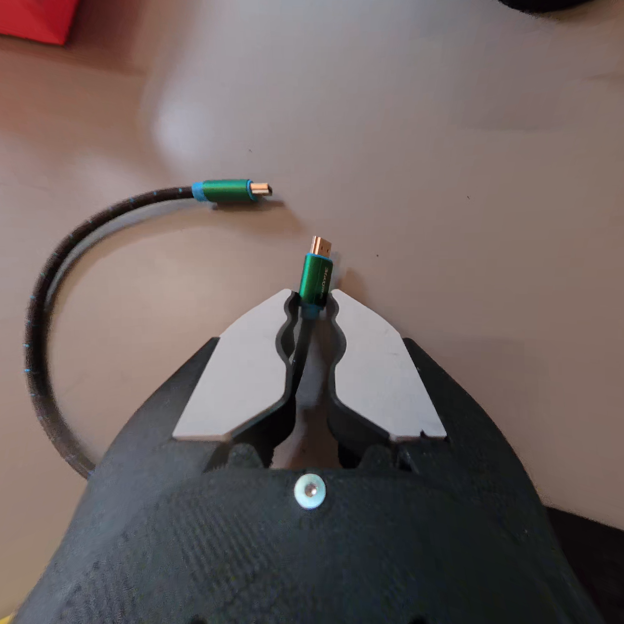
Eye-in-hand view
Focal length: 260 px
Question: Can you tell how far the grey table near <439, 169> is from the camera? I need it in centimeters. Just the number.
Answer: 15.4

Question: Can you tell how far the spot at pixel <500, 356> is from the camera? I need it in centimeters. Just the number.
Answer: 14.5

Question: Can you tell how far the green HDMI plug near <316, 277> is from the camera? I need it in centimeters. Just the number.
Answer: 13.2

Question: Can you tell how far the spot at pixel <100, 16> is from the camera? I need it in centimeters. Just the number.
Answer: 16.7

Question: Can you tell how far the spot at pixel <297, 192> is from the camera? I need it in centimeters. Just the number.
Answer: 15.6

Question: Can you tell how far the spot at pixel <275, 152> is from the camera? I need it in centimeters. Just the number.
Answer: 15.8

